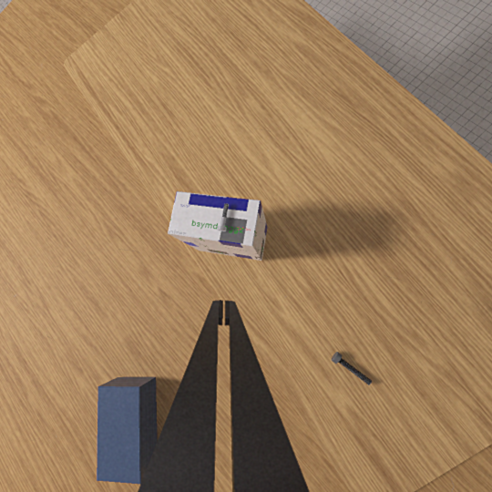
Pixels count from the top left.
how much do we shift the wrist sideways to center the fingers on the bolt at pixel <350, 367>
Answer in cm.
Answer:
Right by 12.7 centimeters
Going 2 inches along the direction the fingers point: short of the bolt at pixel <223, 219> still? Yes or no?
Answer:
Yes
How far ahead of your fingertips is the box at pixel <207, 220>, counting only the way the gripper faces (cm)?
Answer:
9.1 centimeters
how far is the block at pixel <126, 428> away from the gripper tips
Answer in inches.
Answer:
8.5 inches
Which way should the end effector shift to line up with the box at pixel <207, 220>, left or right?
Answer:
Left
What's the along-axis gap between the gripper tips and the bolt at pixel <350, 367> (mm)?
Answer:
64 millimeters
